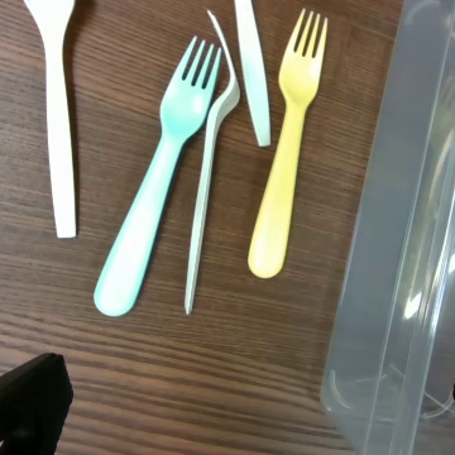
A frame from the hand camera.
Suppose the image were accidentally flipped horizontally. Would the white utensil handle at (58,128) then show up to the left or right of the teal fork at (187,95)? right
Would a robot that believes the teal fork at (187,95) is further left than the white utensil handle at (58,128) in this view be mistaken? yes
